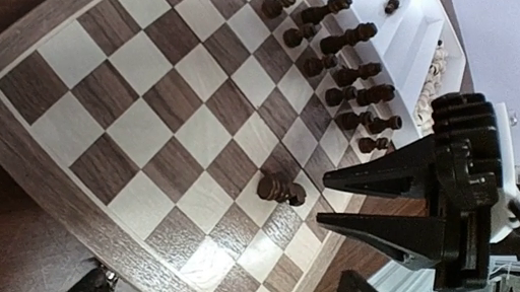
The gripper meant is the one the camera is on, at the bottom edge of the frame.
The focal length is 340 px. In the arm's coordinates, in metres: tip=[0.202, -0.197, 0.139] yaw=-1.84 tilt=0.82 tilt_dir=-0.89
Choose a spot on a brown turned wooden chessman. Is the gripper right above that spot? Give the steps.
Brown turned wooden chessman: at (314, 14)
Going straight down, the gripper lands at: (126, 238)
Error right in the image ≈ 0.145 m
Error up in the image ≈ 0.173 m
Image right, in the arm's axes = (cos(yaw), sin(yaw)) = (cos(-1.84), sin(-1.84)) = (-0.266, -0.964)
Image up, in the arm's axes = (-sin(yaw), cos(yaw)) = (0.964, -0.266)
Move = error right * image right + error up * image up = 0.145 * (-0.266, -0.964) + 0.173 * (0.964, -0.266) = (0.128, -0.186) m
Goal = tip + move = (0.202, -0.197) + (0.128, -0.186) = (0.330, -0.383) m
Length of the move = sqrt(0.128^2 + (-0.186)^2) = 0.226 m
Lined up (within 0.02 m)? 0.226 >= 0.02, so no
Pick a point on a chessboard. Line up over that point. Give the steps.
Chessboard: at (140, 102)
Going straight down, the gripper lands at: (126, 238)
Error right in the image ≈ 0.005 m
Error up in the image ≈ 0.079 m
Image right, in the arm's axes = (cos(yaw), sin(yaw)) = (cos(-1.84), sin(-1.84)) = (-0.266, -0.964)
Image up, in the arm's axes = (-sin(yaw), cos(yaw)) = (0.964, -0.266)
Move = error right * image right + error up * image up = 0.005 * (-0.266, -0.964) + 0.079 * (0.964, -0.266) = (0.075, -0.026) m
Goal = tip + move = (0.202, -0.197) + (0.075, -0.026) = (0.277, -0.223) m
Length of the move = sqrt(0.075^2 + (-0.026)^2) = 0.079 m
Already lined up (within 0.02 m)? 0.079 >= 0.02, so no
